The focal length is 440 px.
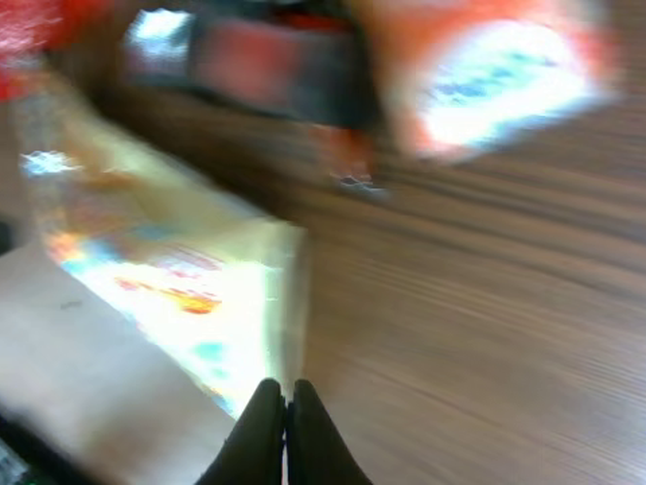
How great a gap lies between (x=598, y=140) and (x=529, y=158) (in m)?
0.02

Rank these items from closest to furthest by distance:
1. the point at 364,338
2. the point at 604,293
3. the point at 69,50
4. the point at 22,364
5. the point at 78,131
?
the point at 604,293 → the point at 364,338 → the point at 78,131 → the point at 69,50 → the point at 22,364

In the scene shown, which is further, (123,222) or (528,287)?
(123,222)

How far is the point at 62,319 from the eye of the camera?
351mm

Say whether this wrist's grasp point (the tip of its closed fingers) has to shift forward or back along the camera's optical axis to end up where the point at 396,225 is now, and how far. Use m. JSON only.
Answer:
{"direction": "forward", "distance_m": 0.090}

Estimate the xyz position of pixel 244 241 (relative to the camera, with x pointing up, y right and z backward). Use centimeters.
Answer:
(0.0, -3.3, -18.2)

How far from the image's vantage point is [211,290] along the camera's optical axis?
0.18 metres

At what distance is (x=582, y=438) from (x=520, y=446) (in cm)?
2.3

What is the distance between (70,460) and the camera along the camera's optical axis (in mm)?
420

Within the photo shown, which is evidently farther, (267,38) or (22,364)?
(22,364)

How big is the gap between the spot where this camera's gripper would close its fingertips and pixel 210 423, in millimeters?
219

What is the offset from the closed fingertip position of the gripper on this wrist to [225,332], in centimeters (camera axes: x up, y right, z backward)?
(-0.5, -3.4, -9.4)

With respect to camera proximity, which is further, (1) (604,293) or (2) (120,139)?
(2) (120,139)

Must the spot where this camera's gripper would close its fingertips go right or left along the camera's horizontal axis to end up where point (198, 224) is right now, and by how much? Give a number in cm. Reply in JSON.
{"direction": "left", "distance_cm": 4.8}

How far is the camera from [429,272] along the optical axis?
0.599 ft

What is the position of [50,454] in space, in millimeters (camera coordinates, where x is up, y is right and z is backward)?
(-227, -291, -439)

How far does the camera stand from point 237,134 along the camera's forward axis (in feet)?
0.69

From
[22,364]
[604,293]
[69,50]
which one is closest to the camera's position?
[604,293]

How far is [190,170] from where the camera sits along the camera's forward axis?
23.3 centimetres

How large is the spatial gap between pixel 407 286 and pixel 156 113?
0.16m

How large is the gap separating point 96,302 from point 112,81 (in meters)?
0.17

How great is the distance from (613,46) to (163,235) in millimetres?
179

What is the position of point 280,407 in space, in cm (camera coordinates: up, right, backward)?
(-3.1, -0.8, -8.2)

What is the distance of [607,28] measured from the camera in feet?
0.45

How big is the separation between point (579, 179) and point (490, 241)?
0.04m

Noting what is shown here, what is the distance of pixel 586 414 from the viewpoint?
16.8 cm

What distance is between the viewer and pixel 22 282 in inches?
14.61
